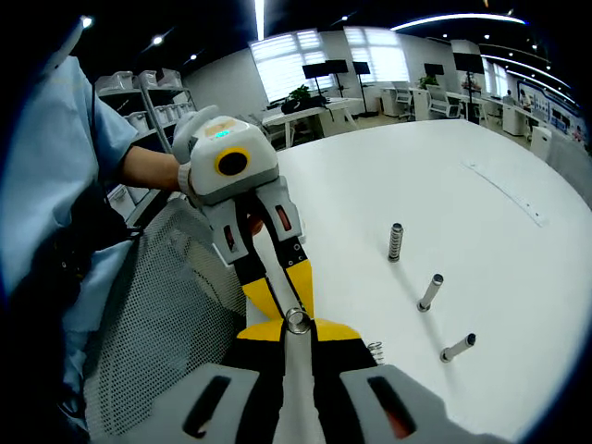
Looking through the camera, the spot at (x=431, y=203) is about 308 millimeters away.
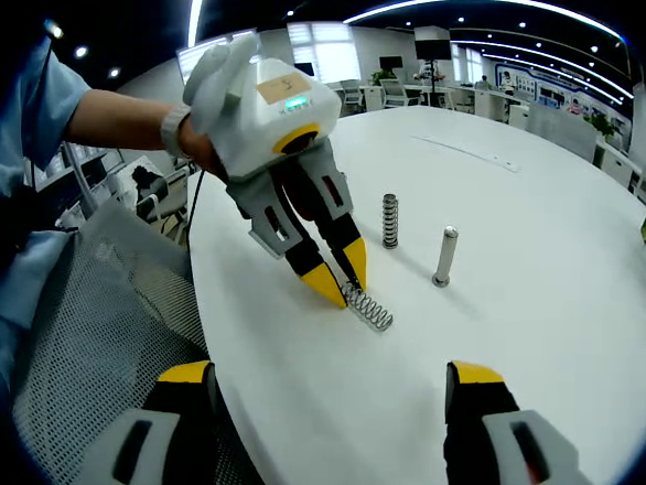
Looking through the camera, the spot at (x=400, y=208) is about 300 millimeters away.
